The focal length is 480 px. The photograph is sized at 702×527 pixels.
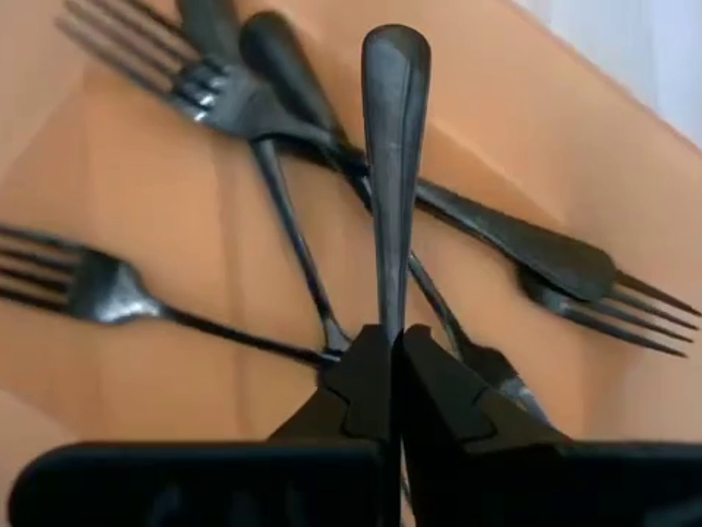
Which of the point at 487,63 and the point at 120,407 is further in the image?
the point at 487,63

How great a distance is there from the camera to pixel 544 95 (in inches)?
7.52

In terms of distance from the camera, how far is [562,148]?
0.191 m

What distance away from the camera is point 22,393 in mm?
164

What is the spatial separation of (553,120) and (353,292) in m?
0.106

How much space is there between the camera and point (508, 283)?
187 mm

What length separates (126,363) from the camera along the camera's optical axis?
0.546ft

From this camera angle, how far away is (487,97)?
0.188 meters

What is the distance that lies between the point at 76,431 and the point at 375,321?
0.371ft

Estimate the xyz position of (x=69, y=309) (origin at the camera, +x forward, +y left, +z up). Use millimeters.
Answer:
(164, 99, -16)

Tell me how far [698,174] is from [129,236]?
22.8 centimetres

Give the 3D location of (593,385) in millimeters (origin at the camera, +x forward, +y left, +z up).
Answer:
(191, -97, -49)

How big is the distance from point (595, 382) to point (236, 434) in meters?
0.142

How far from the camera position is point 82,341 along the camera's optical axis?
0.167 meters

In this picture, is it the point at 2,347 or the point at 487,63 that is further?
the point at 487,63

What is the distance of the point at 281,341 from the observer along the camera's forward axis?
174mm

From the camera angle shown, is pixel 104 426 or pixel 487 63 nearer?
pixel 104 426
